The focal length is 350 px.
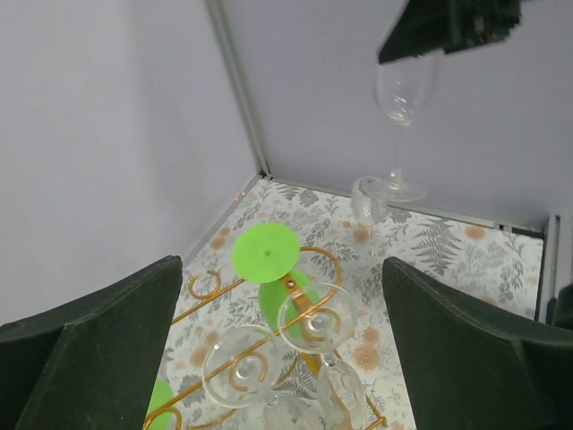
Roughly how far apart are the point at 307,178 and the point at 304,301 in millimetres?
744

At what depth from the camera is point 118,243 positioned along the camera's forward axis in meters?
0.704

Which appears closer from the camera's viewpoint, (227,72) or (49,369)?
(49,369)

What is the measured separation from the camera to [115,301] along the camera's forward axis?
94 mm

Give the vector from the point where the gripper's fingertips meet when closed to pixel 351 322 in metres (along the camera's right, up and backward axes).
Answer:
(0.056, -0.068, -0.142)

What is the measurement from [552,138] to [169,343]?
0.829 meters

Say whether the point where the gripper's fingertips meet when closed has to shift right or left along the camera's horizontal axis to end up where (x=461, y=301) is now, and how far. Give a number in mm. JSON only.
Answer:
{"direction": "right", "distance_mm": 52}

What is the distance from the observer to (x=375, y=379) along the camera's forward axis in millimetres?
579

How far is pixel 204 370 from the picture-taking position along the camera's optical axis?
28.6cm

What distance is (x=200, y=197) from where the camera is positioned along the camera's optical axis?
88.4 cm

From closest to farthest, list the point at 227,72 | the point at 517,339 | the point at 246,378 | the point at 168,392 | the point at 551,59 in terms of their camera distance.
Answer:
the point at 517,339, the point at 246,378, the point at 168,392, the point at 551,59, the point at 227,72

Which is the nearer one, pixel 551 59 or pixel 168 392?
pixel 168 392

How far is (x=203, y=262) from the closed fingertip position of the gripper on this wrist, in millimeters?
727

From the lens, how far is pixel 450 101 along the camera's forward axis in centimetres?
66.7

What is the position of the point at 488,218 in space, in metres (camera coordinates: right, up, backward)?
(0.461, 0.004, -0.799)

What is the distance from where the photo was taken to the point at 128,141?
67.2 cm

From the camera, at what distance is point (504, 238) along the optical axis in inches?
28.30

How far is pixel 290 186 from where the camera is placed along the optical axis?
97.8 centimetres

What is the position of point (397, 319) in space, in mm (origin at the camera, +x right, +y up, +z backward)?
(41, -38, -132)

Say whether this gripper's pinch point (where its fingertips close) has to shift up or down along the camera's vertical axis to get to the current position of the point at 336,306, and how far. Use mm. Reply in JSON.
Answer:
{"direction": "down", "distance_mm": 58}

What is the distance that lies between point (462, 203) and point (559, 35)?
38.7 cm

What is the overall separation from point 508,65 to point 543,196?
29.5 cm

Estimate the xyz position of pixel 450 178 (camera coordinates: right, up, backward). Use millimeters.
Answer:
(369, 93, -789)

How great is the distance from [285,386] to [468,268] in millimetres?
421

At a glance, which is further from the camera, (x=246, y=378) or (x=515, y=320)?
(x=246, y=378)

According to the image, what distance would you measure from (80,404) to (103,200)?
655mm

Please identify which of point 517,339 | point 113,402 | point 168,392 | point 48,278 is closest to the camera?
point 517,339
